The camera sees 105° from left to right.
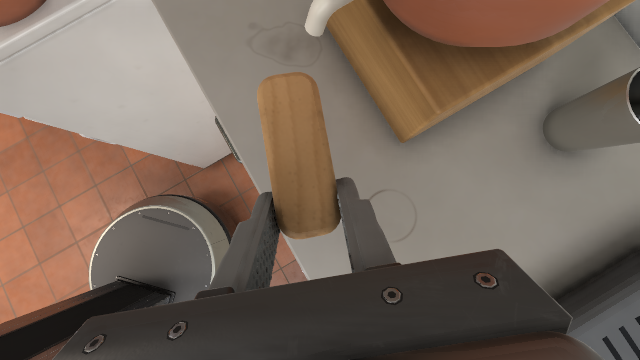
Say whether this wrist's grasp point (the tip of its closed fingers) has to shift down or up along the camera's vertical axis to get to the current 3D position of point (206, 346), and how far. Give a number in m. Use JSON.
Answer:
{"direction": "down", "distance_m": 0.024}

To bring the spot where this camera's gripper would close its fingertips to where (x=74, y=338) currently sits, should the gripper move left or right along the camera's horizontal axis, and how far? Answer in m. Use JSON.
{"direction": "left", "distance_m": 0.054}

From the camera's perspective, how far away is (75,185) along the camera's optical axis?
121.7 centimetres

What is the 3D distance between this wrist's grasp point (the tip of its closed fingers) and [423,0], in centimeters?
15.2

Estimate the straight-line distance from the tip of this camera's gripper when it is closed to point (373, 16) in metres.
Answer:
0.182

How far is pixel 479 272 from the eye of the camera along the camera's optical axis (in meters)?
0.056

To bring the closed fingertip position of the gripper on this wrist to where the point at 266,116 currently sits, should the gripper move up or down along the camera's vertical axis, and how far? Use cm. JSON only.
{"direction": "up", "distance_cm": 4.7}

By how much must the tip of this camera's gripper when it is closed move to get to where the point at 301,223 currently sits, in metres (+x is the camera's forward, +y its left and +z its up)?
(-0.020, 0.002, -0.012)

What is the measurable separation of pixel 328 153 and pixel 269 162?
3.3 cm

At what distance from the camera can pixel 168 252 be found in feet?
3.020

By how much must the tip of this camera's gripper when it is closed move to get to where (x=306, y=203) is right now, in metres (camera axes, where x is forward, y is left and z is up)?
(-0.019, 0.000, -0.001)

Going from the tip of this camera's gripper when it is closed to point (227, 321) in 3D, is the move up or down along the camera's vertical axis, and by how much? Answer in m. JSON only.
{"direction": "down", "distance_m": 0.021}

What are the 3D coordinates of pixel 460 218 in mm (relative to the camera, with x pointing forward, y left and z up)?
(309, -176, -48)

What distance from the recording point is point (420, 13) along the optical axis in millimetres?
175

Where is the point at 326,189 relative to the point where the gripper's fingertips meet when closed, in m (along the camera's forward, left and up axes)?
(-0.018, -0.011, 0.006)

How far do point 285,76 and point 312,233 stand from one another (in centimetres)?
8.9

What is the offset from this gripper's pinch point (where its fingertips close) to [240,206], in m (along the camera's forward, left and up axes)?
(1.031, 0.373, -0.115)

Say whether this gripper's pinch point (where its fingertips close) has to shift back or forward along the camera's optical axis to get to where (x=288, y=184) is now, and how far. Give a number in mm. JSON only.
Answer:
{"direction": "back", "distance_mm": 19}

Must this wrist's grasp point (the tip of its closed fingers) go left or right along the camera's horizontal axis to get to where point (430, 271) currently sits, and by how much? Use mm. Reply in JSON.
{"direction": "right", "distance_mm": 34}

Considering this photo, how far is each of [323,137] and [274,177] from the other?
35 mm
